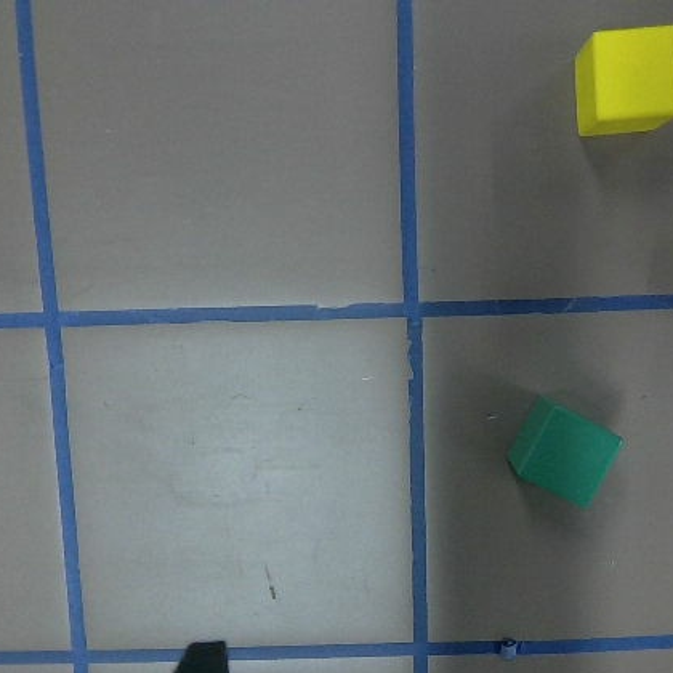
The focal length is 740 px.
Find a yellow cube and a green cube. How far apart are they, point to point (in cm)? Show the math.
Yellow cube: pixel (628, 68), depth ≈ 42.3 cm
Green cube: pixel (564, 452), depth ≈ 45.1 cm
Difference across the image ≈ 22.4 cm
Depth difference = 45.1 - 42.3 = 2.8 cm
Distance = sqrt(difference across the image^2 + depth difference^2) = sqrt(22.4^2 + 2.8^2) = 22.6 cm
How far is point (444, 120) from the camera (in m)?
0.473
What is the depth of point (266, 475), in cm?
50.6
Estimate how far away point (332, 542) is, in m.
0.512
